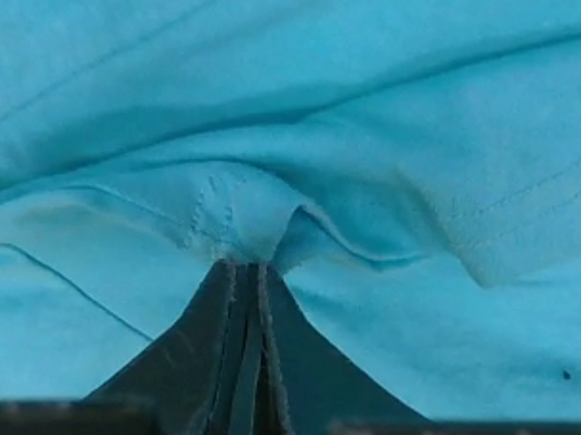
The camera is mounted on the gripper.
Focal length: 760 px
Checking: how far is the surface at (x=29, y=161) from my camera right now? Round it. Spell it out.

Seventeen centimetres.

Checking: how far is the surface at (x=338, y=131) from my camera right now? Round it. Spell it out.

Seventeen centimetres.

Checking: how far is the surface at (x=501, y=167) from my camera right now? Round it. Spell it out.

Seventeen centimetres.

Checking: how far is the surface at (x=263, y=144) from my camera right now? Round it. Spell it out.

Sixteen centimetres.

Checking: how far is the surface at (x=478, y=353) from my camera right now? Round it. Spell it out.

Twenty centimetres.

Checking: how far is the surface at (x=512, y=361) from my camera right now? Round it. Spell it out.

Twenty centimetres.

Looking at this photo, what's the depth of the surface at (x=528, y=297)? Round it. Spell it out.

Nineteen centimetres.

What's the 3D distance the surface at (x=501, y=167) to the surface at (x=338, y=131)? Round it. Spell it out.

Four centimetres.

